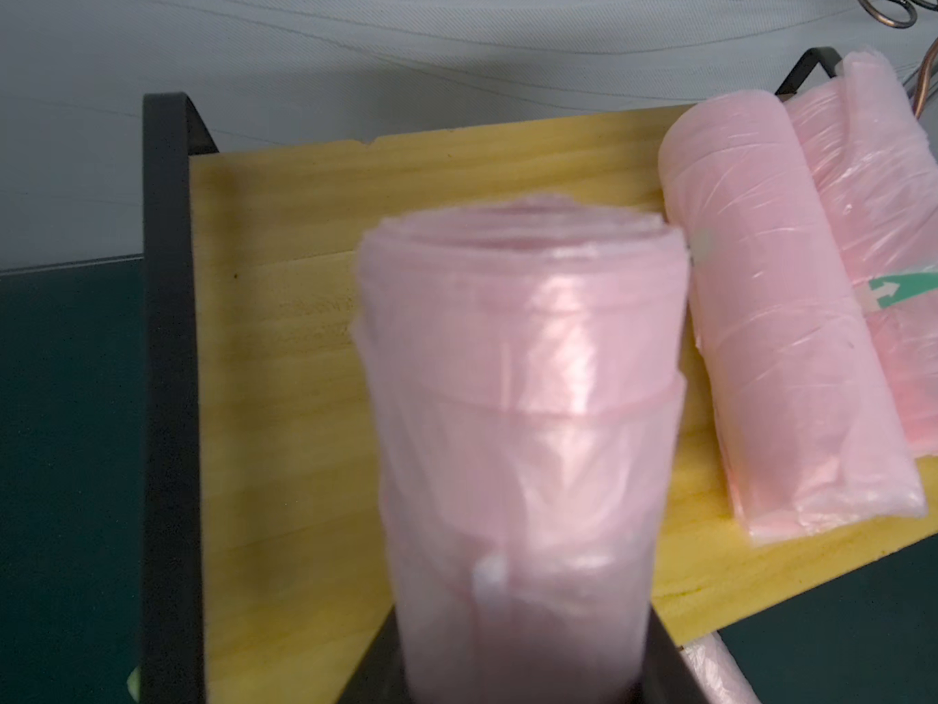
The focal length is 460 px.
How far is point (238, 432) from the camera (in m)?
0.140
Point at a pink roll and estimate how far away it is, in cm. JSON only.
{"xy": [811, 437], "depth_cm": 12.8}
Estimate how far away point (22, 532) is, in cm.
40.4
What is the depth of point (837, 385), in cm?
13.1
